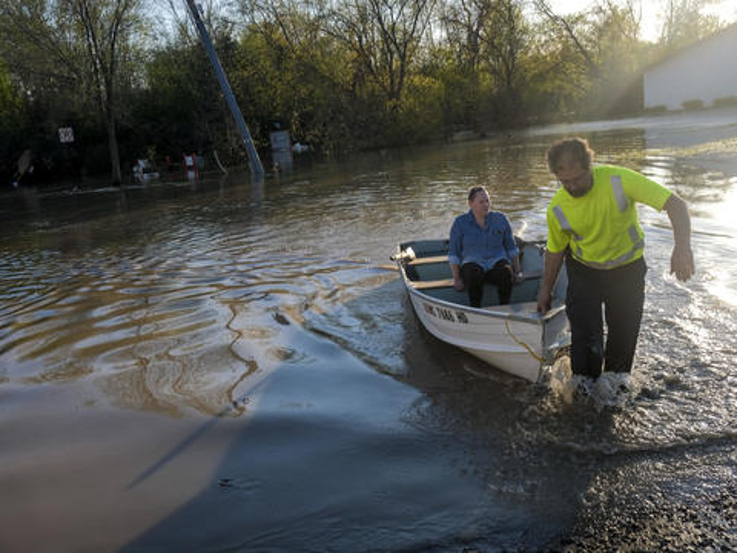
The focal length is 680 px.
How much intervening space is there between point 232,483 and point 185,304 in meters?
5.13

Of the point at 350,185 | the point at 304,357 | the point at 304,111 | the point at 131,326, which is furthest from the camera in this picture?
the point at 304,111

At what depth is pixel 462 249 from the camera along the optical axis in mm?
7380

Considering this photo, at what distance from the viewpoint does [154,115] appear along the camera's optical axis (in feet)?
138

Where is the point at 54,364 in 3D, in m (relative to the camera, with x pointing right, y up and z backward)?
(-3.36, -0.94, -7.28)

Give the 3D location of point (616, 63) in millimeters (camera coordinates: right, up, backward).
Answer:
(21005, 18021, -57878)

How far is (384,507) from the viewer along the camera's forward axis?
431 centimetres

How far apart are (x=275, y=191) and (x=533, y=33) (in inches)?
1604

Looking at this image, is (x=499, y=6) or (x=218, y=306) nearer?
(x=218, y=306)

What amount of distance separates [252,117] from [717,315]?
125 ft

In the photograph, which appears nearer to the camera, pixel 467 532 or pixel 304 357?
pixel 467 532

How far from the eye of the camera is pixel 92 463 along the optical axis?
5084 mm

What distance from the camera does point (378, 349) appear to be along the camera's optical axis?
735 cm

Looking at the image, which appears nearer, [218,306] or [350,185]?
[218,306]

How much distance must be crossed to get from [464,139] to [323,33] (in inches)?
500

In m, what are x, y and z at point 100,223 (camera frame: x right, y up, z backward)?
(-7.69, 1.52, -19.54)

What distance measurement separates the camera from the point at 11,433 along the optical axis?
5650mm

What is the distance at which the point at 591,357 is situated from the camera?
5.12 metres

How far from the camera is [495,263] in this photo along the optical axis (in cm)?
724

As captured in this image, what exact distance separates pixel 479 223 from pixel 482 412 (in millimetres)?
2370

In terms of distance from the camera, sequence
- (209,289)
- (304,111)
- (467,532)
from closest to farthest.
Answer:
(467,532), (209,289), (304,111)

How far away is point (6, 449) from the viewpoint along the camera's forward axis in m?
5.37

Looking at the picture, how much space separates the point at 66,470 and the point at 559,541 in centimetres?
348
